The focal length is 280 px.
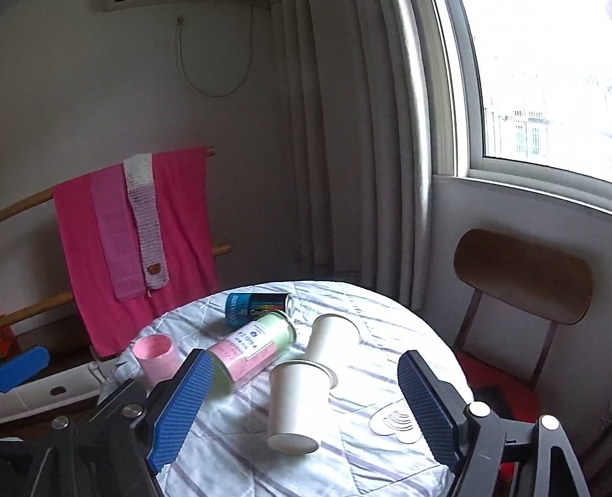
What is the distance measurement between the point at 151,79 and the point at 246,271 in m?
1.245

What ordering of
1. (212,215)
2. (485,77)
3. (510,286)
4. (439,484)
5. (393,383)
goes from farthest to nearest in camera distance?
1. (212,215)
2. (485,77)
3. (510,286)
4. (393,383)
5. (439,484)

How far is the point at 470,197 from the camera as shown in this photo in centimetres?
77.4

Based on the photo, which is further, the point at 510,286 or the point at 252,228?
the point at 252,228

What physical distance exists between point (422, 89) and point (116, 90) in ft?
4.611

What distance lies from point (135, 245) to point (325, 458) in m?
1.114

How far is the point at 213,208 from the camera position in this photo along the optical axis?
1.456m

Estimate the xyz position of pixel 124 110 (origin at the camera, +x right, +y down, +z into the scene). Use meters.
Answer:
(-0.917, -0.745, 1.094)

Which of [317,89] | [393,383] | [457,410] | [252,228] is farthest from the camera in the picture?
[252,228]

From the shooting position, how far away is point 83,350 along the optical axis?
980 mm

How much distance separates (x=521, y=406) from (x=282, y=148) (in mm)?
1643

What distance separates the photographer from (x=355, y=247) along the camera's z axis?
1.199m

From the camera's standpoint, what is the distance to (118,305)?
100.2cm

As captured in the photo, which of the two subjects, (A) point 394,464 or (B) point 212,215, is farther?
(B) point 212,215

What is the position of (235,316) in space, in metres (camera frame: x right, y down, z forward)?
(-0.119, 0.113, 0.451)

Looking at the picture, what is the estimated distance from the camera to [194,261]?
1.176 metres

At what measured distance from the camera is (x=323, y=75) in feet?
3.483

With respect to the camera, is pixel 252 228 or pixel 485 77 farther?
pixel 252 228

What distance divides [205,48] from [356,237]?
1.365m

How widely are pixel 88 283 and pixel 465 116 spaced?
159.0 cm

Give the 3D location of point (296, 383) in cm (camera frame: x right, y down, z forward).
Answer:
(-1.0, 13.8, 26.4)

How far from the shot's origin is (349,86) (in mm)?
989

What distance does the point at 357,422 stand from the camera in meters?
0.268
